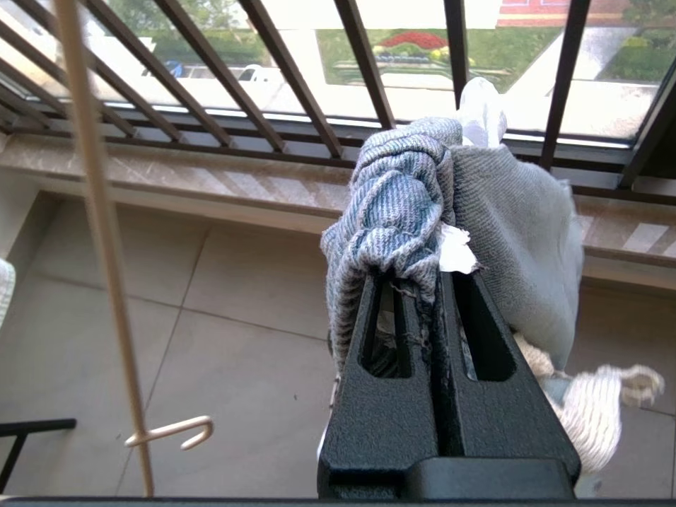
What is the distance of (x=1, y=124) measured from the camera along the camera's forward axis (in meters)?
1.31

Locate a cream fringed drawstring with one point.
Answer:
(597, 394)

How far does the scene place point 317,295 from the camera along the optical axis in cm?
115.5

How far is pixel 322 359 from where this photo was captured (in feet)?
3.63

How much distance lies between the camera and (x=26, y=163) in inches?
52.83
